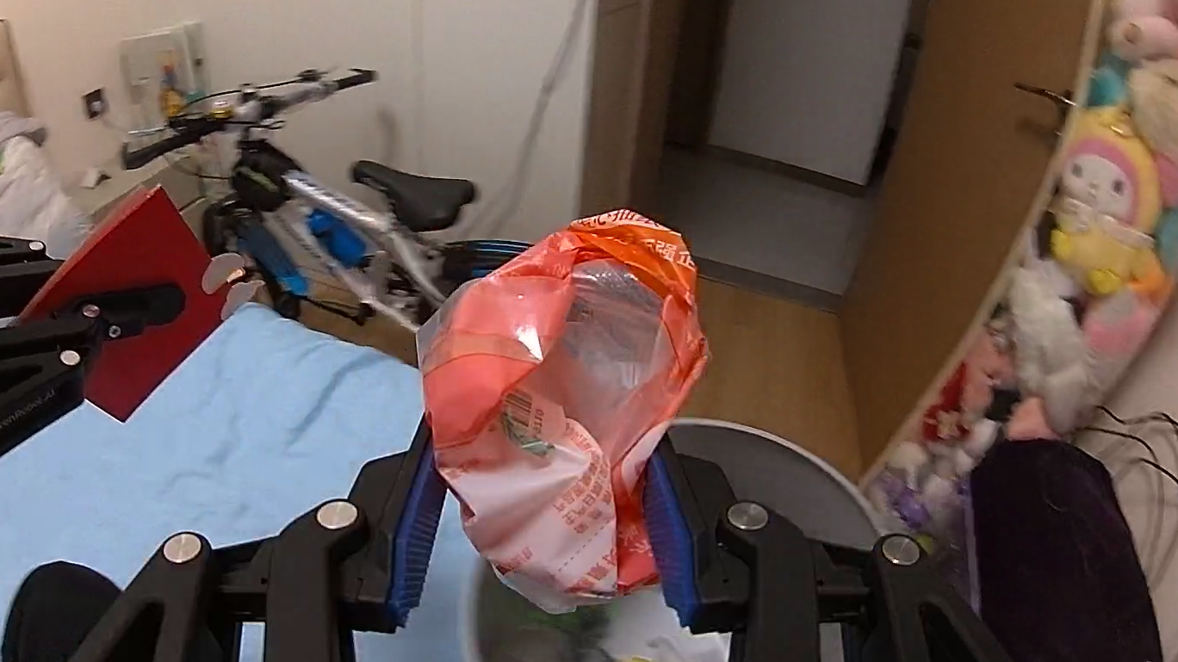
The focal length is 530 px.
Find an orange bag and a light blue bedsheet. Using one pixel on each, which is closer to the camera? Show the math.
Orange bag: pixel (558, 366), depth ~ 9.9 cm
Light blue bedsheet: pixel (275, 412), depth ~ 61.0 cm
Compare the depths: 9.9 < 61.0
Closer: orange bag
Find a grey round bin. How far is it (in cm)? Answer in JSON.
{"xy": [768, 470], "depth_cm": 28.4}
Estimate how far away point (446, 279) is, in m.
1.024
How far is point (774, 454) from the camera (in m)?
0.276
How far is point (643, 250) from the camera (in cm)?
10.7
